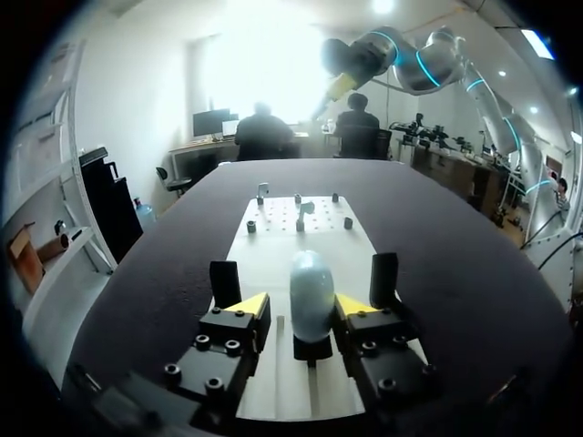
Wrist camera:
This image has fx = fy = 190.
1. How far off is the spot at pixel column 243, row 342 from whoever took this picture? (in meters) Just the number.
0.063
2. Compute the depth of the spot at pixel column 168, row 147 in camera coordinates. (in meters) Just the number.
1.810
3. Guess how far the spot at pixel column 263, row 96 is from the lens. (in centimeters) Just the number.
215.3
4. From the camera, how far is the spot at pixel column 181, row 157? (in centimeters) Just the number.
204.5
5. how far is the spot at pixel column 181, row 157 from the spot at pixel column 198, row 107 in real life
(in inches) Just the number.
32.9
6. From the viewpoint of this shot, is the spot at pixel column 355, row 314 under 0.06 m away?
nope
